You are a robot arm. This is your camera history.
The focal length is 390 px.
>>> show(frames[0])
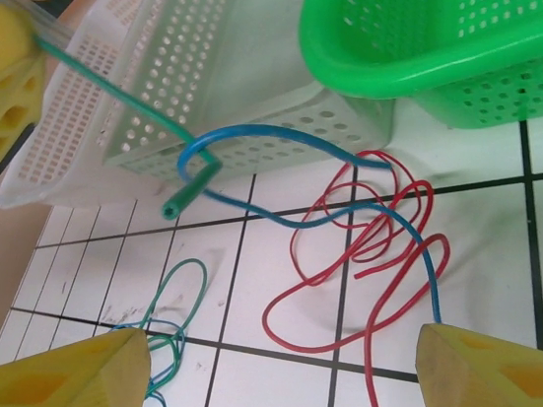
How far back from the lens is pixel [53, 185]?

About 35.5 centimetres.

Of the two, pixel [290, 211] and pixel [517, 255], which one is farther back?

Pixel [290, 211].

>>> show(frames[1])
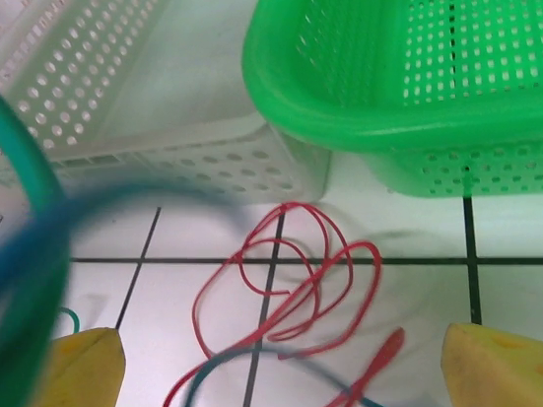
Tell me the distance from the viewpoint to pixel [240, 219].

About 24.3 centimetres.

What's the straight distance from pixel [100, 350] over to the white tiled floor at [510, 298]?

About 15.7 centimetres.

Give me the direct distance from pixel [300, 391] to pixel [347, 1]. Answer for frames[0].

About 22.0 centimetres.

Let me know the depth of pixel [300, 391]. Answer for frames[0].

About 22.7 centimetres.

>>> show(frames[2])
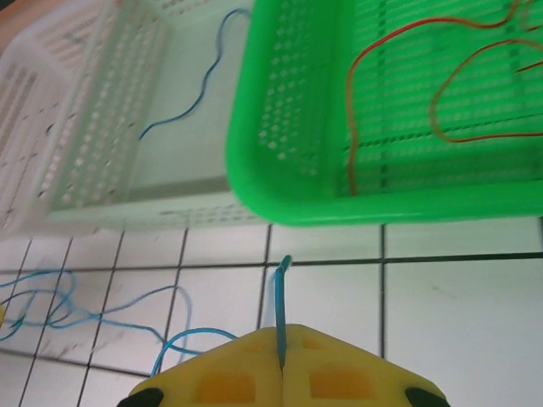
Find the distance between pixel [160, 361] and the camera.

About 34.9 centimetres.

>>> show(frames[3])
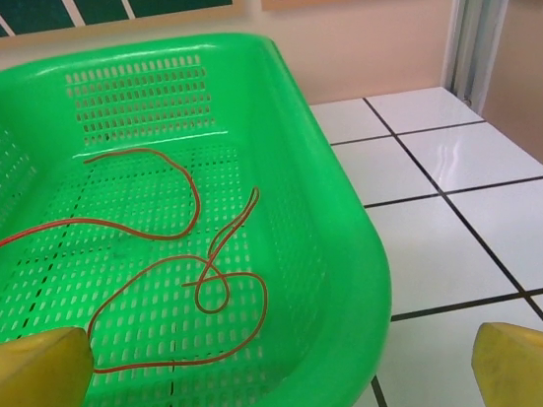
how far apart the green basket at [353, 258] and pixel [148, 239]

About 20.0 centimetres.

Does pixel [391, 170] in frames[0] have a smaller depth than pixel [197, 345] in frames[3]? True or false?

False.

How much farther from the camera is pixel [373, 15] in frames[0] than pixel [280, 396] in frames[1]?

4.0 centimetres.

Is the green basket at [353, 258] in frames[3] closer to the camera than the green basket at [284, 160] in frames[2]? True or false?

True.

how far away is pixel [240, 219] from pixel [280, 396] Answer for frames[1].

About 10.5 centimetres.

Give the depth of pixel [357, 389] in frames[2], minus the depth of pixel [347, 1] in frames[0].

-13.5 centimetres.

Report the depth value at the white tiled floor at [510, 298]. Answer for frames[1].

About 16.0 centimetres.

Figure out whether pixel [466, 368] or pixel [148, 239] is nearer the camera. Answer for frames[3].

Pixel [466, 368].

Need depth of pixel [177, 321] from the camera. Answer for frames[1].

About 22.4 centimetres.

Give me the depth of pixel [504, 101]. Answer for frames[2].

About 27.4 centimetres.

